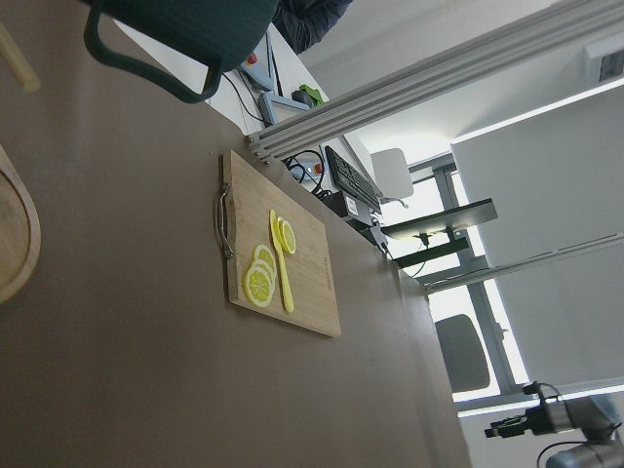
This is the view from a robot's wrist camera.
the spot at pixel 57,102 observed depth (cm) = 44.1
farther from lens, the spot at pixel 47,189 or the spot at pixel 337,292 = spot at pixel 337,292
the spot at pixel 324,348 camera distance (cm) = 81.1
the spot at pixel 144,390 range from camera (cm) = 43.3
